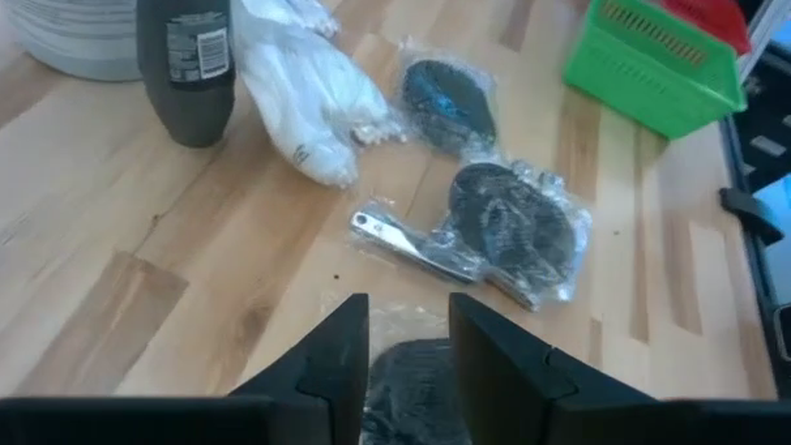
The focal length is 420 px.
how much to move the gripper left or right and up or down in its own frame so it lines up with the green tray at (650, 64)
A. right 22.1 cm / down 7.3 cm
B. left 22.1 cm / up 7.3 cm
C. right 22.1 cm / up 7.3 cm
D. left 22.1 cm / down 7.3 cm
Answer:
C. right 22.1 cm / up 7.3 cm
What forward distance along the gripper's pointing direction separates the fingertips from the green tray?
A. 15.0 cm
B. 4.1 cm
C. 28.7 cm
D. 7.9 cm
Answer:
C. 28.7 cm
